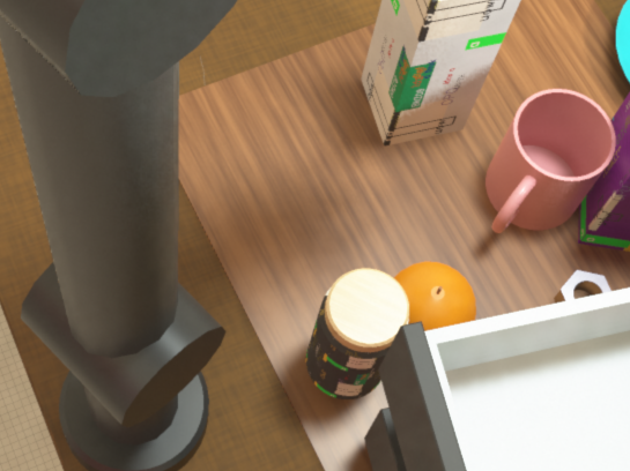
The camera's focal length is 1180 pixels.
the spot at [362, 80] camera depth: 1003 millimeters
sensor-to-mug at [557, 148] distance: 984 millimeters
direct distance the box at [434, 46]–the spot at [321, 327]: 221 millimeters
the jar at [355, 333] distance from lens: 780 millimeters
